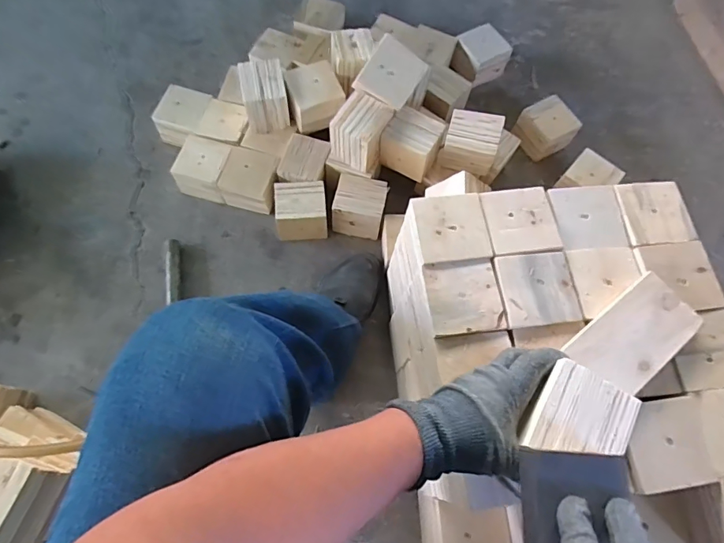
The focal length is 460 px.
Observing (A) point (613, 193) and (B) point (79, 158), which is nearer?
(A) point (613, 193)

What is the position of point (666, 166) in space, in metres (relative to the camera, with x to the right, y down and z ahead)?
(0.669, -0.230, 1.012)

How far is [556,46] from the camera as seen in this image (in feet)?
3.746

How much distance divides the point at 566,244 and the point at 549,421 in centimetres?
28.5

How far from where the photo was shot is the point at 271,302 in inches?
19.07

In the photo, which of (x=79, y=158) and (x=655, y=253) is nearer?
(x=655, y=253)

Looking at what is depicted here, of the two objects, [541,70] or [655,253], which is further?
[541,70]

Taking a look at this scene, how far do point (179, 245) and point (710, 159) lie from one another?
3.858 feet

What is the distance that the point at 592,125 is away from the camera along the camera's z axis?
1059 millimetres

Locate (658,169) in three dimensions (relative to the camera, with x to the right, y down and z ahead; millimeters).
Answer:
(651, -225, 1011)

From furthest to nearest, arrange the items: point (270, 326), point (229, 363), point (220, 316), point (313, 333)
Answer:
point (313, 333) → point (270, 326) → point (220, 316) → point (229, 363)

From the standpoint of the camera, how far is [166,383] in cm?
31.2

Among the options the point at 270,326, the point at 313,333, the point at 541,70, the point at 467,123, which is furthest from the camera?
the point at 541,70

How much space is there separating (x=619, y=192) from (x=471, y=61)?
570 millimetres

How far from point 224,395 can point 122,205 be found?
2.525ft

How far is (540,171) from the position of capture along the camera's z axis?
991mm

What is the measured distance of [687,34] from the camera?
1.162 m

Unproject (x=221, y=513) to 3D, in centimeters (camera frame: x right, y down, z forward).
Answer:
(-7.8, 13.4, 25.5)

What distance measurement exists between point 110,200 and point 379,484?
0.858m

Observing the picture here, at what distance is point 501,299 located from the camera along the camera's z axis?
559 mm

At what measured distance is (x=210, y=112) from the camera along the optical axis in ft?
3.130

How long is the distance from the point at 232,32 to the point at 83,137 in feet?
1.459

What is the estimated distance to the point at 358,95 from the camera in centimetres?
84.1
